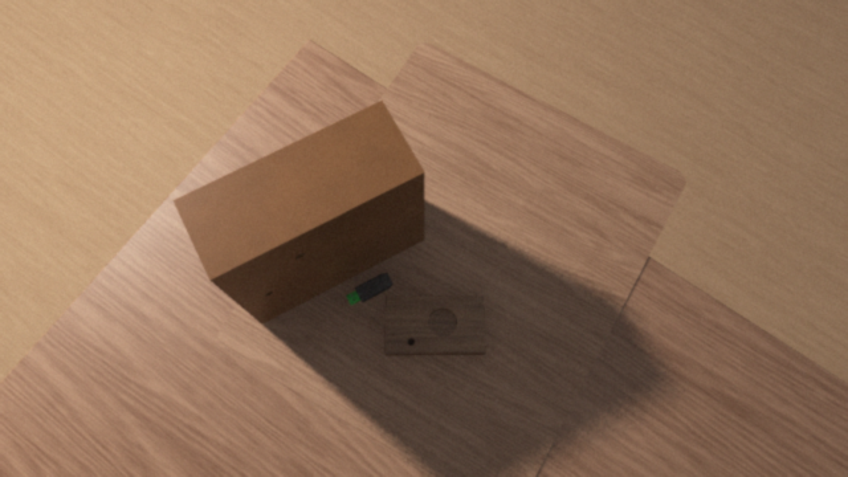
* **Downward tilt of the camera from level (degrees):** 72 degrees
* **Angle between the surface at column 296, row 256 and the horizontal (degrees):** 90 degrees
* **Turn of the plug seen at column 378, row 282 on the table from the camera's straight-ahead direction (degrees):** 61 degrees
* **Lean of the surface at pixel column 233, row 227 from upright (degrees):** 90 degrees
